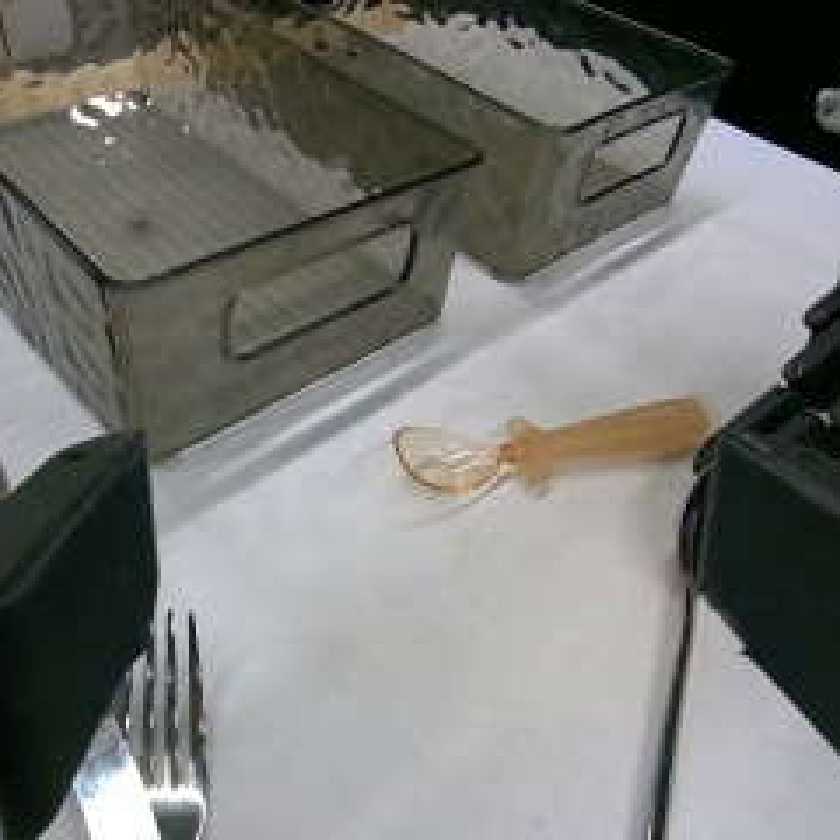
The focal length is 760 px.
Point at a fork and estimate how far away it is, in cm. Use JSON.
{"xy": [162, 729], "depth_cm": 19.7}
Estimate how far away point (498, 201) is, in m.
0.338
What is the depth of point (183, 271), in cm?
21.1
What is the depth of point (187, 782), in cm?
18.9
